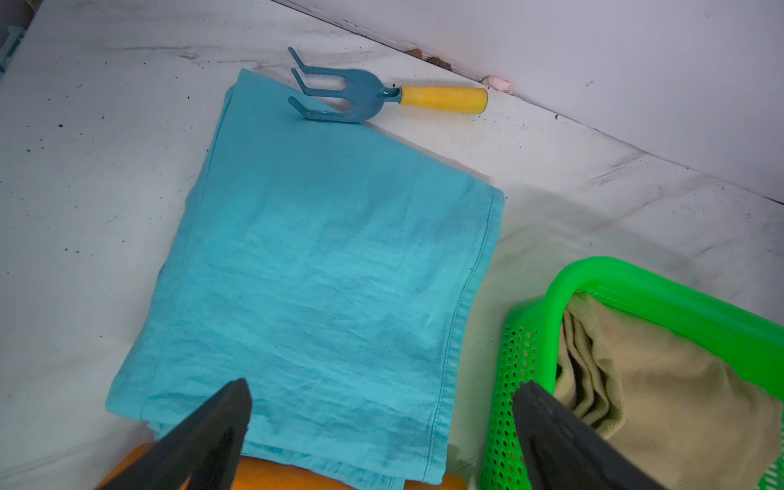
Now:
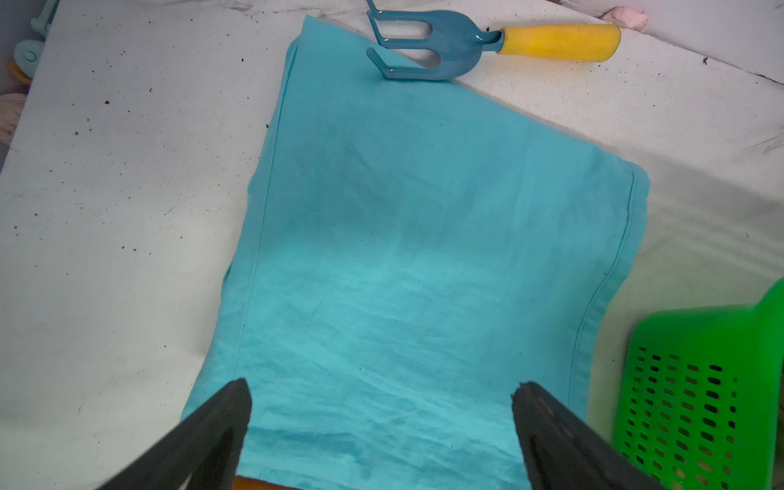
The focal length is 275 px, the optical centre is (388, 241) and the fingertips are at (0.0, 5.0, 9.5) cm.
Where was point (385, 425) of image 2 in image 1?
[295, 391]
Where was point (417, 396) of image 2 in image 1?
[322, 366]
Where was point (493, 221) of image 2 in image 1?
[387, 230]
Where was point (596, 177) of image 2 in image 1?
[467, 197]
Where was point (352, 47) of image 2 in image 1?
[279, 94]
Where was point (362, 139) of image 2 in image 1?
[285, 164]
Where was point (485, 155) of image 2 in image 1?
[384, 180]
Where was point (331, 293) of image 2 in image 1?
[253, 284]
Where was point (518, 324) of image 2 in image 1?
[407, 309]
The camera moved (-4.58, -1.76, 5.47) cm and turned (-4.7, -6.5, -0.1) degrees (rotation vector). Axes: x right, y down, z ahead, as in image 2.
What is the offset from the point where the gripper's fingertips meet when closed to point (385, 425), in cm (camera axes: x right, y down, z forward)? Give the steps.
Same point in image 1: (295, 391)
Lens distortion: small
Without the rotation = (295, 391) rotated by (4.7, 6.5, 0.1) degrees = (331, 359)
Disparity in y = 359 - 425 = -66 px
Pixels from centre = 359 - 241 = 118 px
Depth = (focal length * move down - pixels from centre * move ahead) / disparity = (275 * (-1.76) - 118 * 5.47) / (-66) = (-484 - 645.46) / (-66) = -1129.46 / (-66) = 17.1 cm
Right of the camera ~ -0.2 cm
Down from the camera ~ 10.8 cm
Offset = (right, down, depth) - fingertips = (-0.2, 10.8, 17.1) - (0.0, 5.0, 9.5) = (-0.2, 5.8, 7.6) cm
If I closed now, would that point be between the fingertips? no
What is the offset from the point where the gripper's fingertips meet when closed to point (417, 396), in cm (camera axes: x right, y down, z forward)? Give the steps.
Same point in image 1: (322, 366)
Lens distortion: small
Without the rotation = (322, 366) rotated by (4.7, 6.5, 0.1) degrees = (356, 337)
Disparity in x = 356 - 417 = -61 px
Pixels from centre = 356 - 388 = -32 px
Depth = (focal length * move right - pixels from centre * move ahead) / disparity = (275 * (-4.58) - (-32) * 5.47) / (-61) = (-1259.5 - (-175.04)) / (-61) = -1084.46 / (-61) = 17.8 cm
Right of the camera ~ 1.8 cm
Down from the camera ~ 9.4 cm
Offset = (right, down, depth) - fingertips = (1.8, 9.4, 17.8) - (0.0, 5.0, 9.5) = (1.8, 4.4, 8.3) cm
If I closed now, would that point be between the fingertips? no
